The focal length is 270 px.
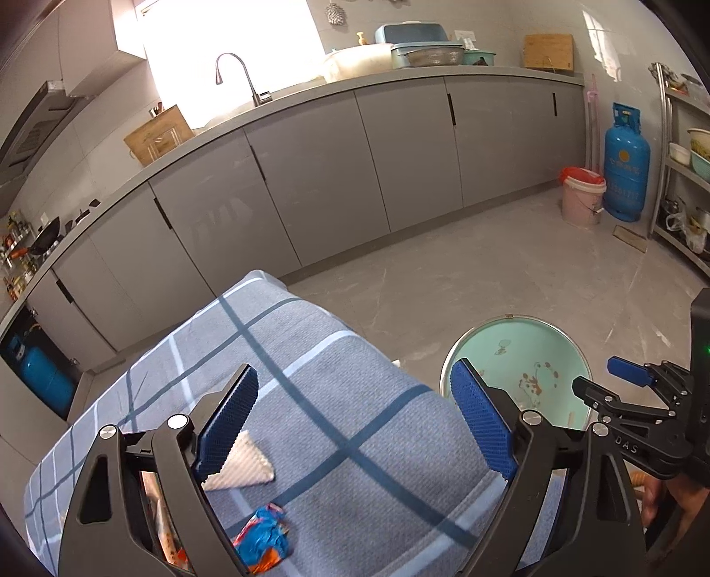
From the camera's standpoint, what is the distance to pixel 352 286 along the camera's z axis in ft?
3.732

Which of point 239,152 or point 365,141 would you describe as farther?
point 365,141

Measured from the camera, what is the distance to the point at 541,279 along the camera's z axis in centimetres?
87.1

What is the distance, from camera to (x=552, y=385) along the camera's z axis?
0.333 meters

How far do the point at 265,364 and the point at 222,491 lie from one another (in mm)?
144

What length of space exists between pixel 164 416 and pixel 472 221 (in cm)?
140.2

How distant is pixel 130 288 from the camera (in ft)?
3.194

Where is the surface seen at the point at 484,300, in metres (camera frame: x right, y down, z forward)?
(0.469, 0.031, 0.890)

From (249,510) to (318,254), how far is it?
1077 mm

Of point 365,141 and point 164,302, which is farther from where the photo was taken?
point 164,302

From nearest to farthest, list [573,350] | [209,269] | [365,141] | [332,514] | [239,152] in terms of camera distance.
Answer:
[332,514] → [573,350] → [239,152] → [365,141] → [209,269]

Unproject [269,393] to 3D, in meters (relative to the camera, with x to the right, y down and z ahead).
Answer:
(-0.081, 0.100, 0.248)

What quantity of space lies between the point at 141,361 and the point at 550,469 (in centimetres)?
47.9

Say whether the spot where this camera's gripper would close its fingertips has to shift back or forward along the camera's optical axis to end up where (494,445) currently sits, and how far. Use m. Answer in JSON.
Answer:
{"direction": "back", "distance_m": 0.062}

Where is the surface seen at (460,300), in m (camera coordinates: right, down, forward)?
(0.388, 0.032, 0.922)

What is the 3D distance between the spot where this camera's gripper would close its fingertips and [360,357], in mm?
129

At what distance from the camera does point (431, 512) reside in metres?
0.133

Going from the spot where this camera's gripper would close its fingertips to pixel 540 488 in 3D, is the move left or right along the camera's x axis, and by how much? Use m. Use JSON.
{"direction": "right", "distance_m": 0.045}

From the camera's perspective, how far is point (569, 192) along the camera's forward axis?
3.114 feet

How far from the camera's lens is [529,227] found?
111.7 cm

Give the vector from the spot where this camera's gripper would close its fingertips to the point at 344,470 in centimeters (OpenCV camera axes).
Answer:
(-0.5, 10.1, 4.5)

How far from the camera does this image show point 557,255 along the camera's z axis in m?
0.931

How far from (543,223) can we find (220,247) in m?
1.521

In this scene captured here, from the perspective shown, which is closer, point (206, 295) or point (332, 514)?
point (332, 514)

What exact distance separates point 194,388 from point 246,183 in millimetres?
849

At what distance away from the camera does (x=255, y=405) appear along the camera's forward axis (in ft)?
0.787

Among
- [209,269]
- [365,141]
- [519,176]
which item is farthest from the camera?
[519,176]
